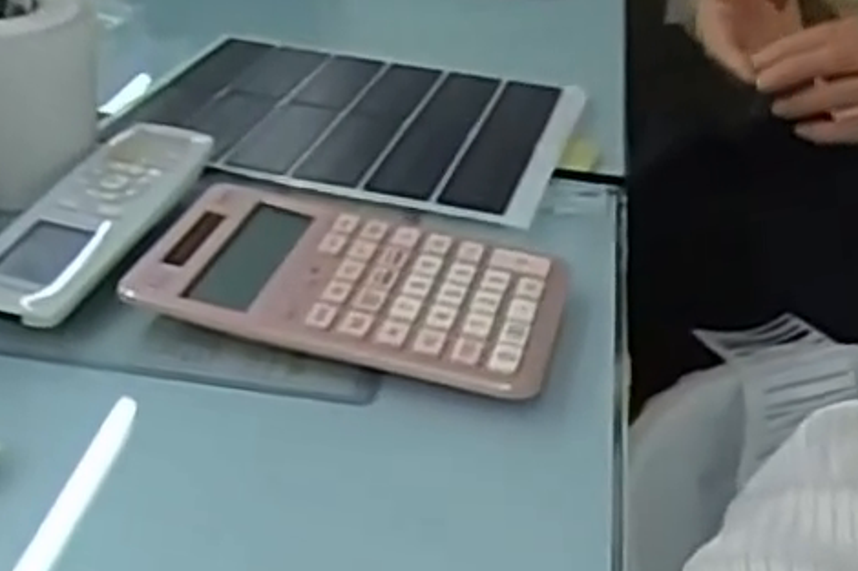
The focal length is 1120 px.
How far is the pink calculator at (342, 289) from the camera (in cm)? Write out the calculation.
Opposite edges: (154, 244), (557, 337)
Real size ≈ 18.3 cm
Size in pixels = √((557 − 154)² + (337 − 244)²) = 414 px
Distance = focal length × real size ÷ size in pixels = 1120 × 18.3 ÷ 414 = 49.5 cm
